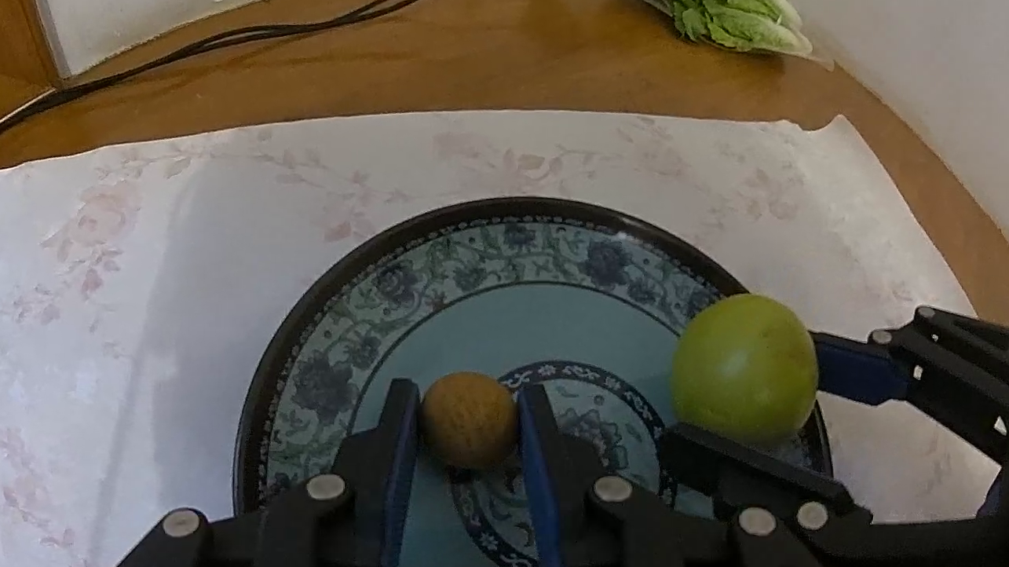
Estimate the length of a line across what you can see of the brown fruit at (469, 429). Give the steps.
Actual size ~ 2.4 cm
Edges: (469, 372), (469, 469)
Size in the image = 469 - 372 = 97 px
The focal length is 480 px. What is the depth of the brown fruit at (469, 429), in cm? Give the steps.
Distance from the camera = focal length * actual size / size in the image = 480 * 2.4 / 97 = 11.9 cm
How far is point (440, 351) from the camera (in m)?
0.139
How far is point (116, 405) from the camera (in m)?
0.117
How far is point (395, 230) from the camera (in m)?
0.145
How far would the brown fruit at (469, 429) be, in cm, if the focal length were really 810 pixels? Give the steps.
Distance from the camera = focal length * actual size / size in the image = 810 * 2.4 / 97 = 20.0 cm
